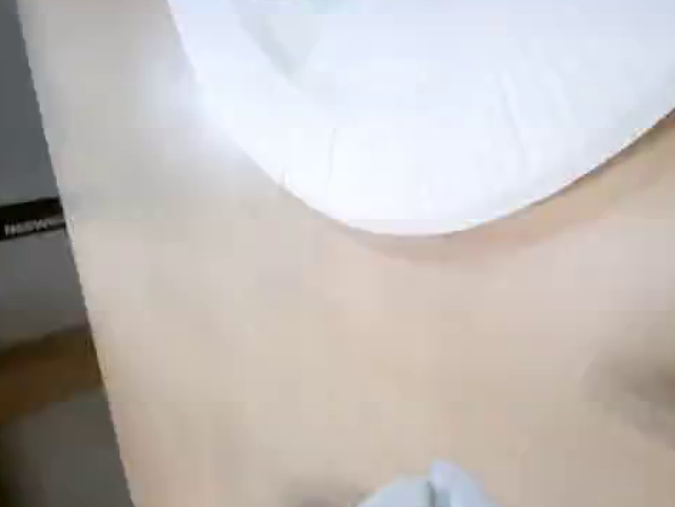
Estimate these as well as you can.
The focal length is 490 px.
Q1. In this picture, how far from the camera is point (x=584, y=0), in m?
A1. 0.084 metres from the camera.

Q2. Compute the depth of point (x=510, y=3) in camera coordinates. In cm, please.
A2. Maybe 9.2 centimetres.

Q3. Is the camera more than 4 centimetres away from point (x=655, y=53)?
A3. Yes

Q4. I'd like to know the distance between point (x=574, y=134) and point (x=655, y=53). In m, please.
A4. Looks like 0.015 metres.

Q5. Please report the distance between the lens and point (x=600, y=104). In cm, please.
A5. 8.5 centimetres from the camera.

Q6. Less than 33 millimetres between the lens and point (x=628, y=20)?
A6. No

